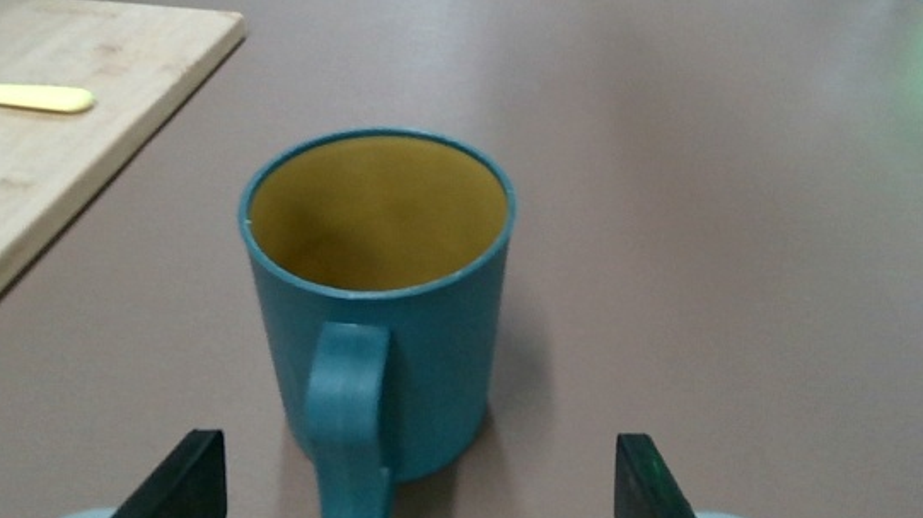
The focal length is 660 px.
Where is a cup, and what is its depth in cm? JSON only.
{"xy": [377, 229], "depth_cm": 24.0}
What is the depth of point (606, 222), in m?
0.346
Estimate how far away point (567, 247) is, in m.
0.327
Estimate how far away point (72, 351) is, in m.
0.259
